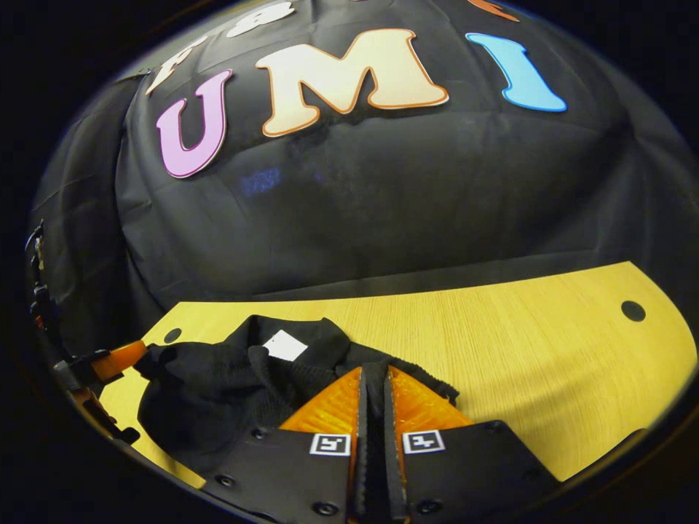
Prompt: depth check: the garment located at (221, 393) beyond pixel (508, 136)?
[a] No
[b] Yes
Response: [a] No

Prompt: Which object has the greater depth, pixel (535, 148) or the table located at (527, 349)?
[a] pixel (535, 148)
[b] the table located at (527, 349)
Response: [a] pixel (535, 148)

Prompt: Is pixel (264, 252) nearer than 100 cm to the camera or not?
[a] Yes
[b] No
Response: [a] Yes

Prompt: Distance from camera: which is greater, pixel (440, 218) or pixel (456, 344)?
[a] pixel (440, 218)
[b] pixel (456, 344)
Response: [a] pixel (440, 218)

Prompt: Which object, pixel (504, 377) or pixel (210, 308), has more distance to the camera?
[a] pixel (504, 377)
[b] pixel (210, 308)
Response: [b] pixel (210, 308)

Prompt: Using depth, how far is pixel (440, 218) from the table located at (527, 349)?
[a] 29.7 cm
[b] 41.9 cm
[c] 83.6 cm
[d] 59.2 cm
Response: [a] 29.7 cm

